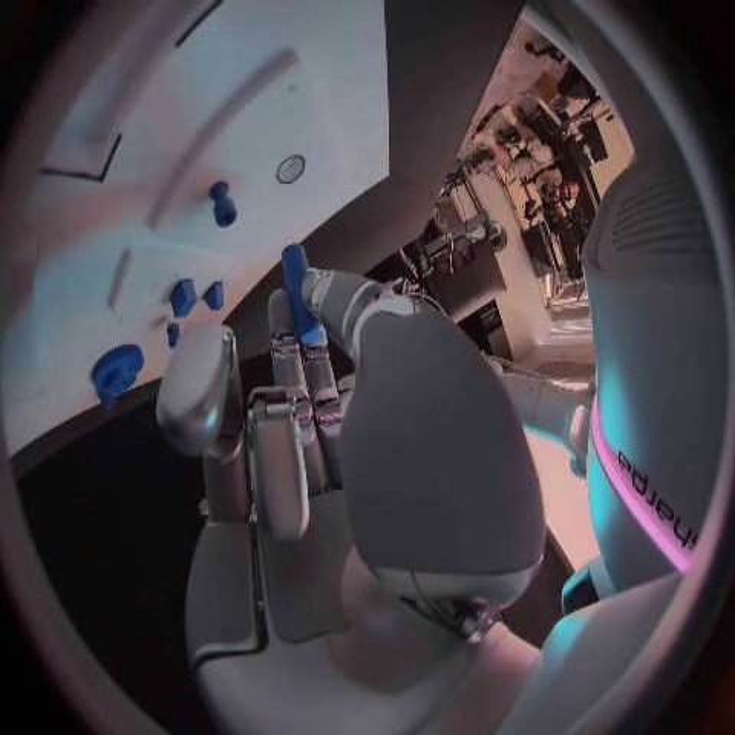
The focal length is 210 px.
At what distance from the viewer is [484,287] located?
4.132 feet

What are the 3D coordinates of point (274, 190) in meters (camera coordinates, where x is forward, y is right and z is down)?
(0.125, -0.066, -0.105)

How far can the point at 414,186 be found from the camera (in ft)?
0.857

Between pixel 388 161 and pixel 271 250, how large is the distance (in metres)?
0.147

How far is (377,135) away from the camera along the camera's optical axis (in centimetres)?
13.4

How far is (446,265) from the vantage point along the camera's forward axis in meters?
1.277

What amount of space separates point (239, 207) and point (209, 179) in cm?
3.7

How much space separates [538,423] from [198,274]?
1.775ft

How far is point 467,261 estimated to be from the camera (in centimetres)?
125.7

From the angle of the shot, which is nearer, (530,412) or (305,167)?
(305,167)

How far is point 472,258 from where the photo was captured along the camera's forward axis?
1246mm

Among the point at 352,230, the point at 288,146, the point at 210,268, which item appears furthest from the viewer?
the point at 352,230

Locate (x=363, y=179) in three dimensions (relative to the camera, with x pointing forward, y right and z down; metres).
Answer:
(0.185, 0.001, -0.158)

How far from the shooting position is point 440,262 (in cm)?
128.1

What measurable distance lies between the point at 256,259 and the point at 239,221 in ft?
0.224

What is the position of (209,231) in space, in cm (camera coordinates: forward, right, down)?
(11.2, -11.1, -7.8)

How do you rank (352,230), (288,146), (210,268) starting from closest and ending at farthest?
(288,146)
(210,268)
(352,230)

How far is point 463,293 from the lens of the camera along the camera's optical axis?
1309mm

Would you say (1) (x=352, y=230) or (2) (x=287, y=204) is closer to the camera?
(2) (x=287, y=204)

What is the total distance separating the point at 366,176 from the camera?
18.3cm

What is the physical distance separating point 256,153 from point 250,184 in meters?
0.021

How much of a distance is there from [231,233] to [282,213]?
4.7 cm
